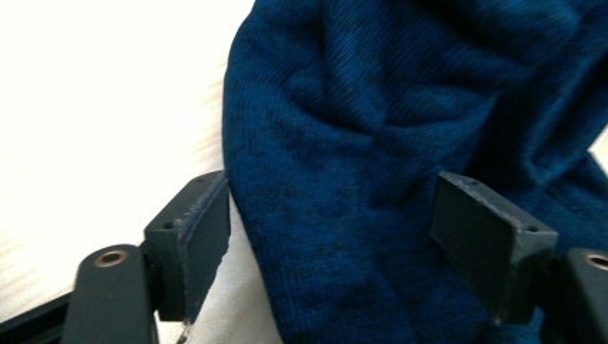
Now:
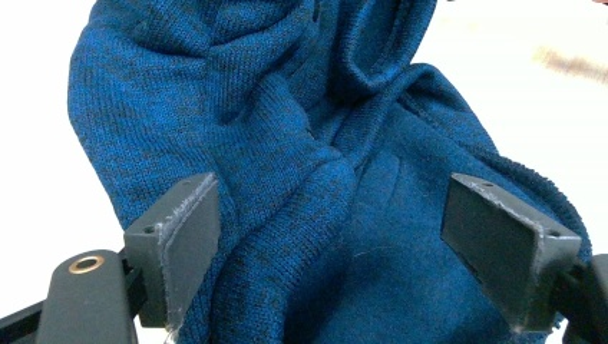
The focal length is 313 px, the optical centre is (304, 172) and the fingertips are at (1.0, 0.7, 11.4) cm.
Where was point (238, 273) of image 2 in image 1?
out of view
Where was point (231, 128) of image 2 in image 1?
[384, 213]
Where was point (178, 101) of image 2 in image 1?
[340, 180]
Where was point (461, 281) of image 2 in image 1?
out of view
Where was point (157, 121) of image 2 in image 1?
[317, 201]
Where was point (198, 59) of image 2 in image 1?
[368, 136]
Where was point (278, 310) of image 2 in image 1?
out of view
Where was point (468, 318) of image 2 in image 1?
out of view
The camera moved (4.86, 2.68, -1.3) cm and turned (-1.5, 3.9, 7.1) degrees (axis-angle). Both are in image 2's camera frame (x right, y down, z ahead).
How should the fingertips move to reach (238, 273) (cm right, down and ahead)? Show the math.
In image 1: out of view, so can't triangulate
Depth ~ 9.1 cm
Right of the camera = (x - centre x) * depth / focal length = (238 - 304) * 9.1 / 313 = -1.9 cm
Down from the camera = (y - centre y) * depth / focal length = (273 - 172) * 9.1 / 313 = 2.9 cm
Offset = (right, down, depth) - fingertips = (-1.9, 2.9, 9.1) - (1.0, 0.7, 11.4) = (-2.9, 2.2, -2.3) cm
Between the fingers? maybe
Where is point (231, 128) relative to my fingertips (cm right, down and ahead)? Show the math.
In image 1: (384, 213)
Lens distortion: small
With the camera's turn undone = (384, 213) rotated by (1.5, -3.9, -7.1) degrees = (365, 195)
Parallax in x = 365 - 231 = 134 px
Pixels from centre = 365 - 304 = 61 px
Depth = (focal length * move right - pixels from centre * move ahead) / parallax = (313 * 4.86 - 61 * (-1.3)) / 134 = (1521.18 - (-79.3)) / 134 = 1600.48 / 134 = 11.9 cm
Right of the camera = (x - centre x) * depth / focal length = (231 - 304) * 11.9 / 313 = -2.8 cm
Down from the camera = (y - centre y) * depth / focal length = (128 - 172) * 11.9 / 313 = -1.7 cm
Offset = (right, down, depth) - fingertips = (-2.8, -1.7, 11.9) - (1.0, 0.7, 11.4) = (-3.8, -2.4, 0.5) cm
Between the fingers? no
